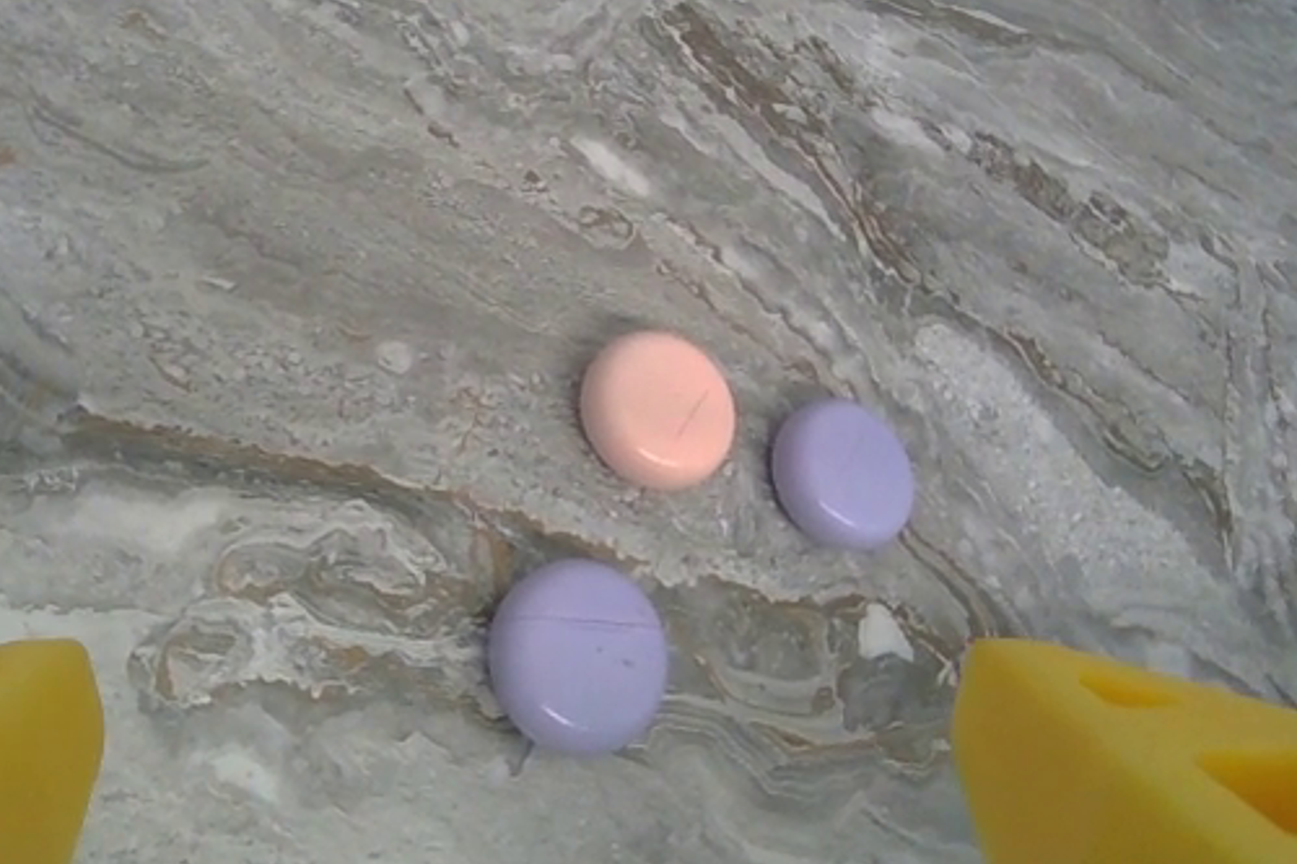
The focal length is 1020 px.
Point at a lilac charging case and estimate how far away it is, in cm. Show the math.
Pixel: (577, 644)
Opposite edges: (578, 559), (578, 753)
Size in the image = 753 − 559 = 194 px
Physical size ≈ 4.8 cm
Distance = focal length × physical size / size in the image = 1020 × 4.8 / 194 = 25.2 cm
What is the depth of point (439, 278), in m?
0.313
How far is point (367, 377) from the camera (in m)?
0.290
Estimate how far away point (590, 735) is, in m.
0.255
